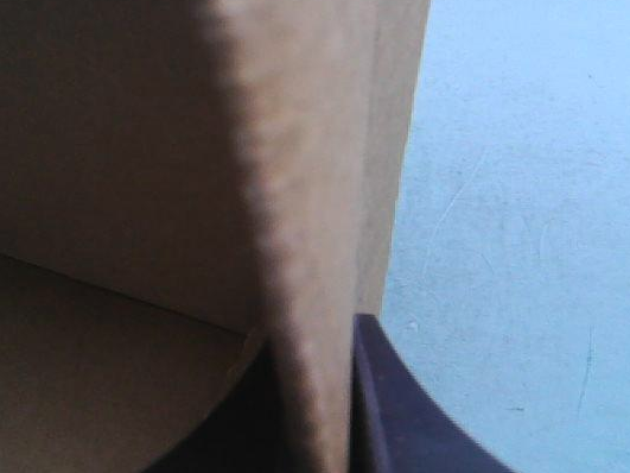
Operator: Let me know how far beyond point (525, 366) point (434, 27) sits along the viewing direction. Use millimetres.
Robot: approx. 147 millimetres
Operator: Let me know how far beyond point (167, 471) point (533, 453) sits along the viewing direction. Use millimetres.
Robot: approx. 144 millimetres
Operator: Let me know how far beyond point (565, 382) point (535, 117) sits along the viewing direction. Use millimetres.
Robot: approx. 95 millimetres
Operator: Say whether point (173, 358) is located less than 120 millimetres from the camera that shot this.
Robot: no
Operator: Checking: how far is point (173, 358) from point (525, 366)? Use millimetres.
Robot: approx. 138 millimetres
